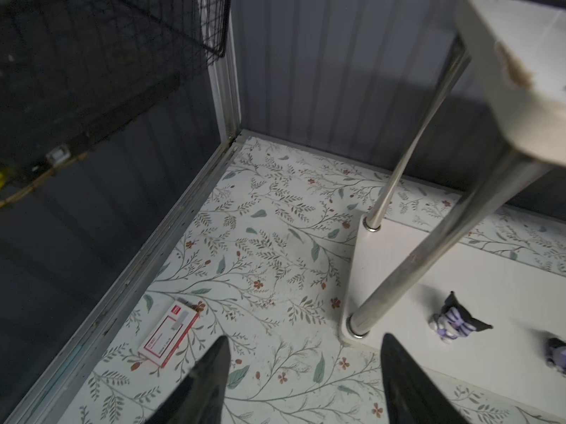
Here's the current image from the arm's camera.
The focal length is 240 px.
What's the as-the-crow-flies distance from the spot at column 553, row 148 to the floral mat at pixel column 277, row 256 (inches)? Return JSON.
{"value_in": 14.7}
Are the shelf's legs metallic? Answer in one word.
Yes
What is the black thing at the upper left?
It is a black wire mesh basket or rack.
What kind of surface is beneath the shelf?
A white surface with a leafy floral pattern
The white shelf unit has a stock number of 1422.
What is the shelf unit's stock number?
Stock number 1422
